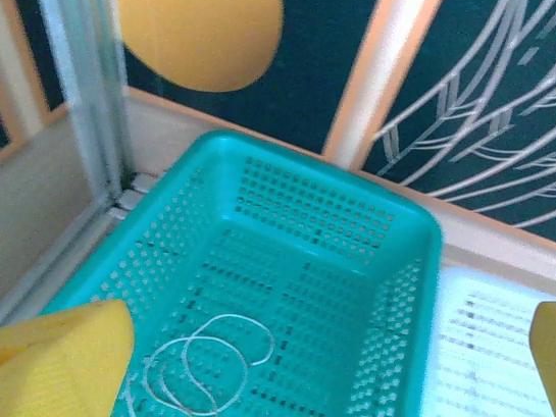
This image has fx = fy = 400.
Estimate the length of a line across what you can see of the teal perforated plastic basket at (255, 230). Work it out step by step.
Actual size ≈ 28.9 cm
Edge pixels: (76, 273), (437, 275)
Size in pixels = √((437 − 76)² + (275 − 273)²) = 361 px
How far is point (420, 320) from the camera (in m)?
0.328
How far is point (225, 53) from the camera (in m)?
0.364
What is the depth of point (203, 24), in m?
0.349
